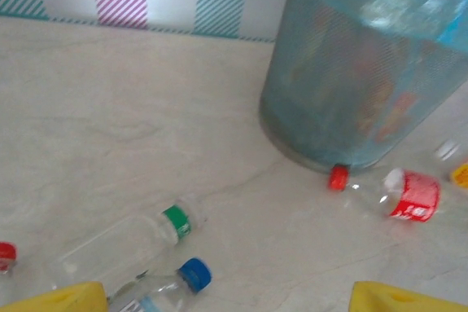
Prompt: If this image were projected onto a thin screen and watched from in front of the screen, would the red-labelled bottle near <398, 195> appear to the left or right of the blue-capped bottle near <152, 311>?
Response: Right.

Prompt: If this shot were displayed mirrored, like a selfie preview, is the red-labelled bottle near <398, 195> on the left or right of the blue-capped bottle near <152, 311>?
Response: Left.

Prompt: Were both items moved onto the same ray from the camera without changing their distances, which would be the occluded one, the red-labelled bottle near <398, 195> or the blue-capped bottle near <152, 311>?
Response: The red-labelled bottle.

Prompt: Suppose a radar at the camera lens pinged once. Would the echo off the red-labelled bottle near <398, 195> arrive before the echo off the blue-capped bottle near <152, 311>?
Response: No.

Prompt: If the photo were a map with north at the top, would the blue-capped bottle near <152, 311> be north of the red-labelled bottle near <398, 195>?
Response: No.

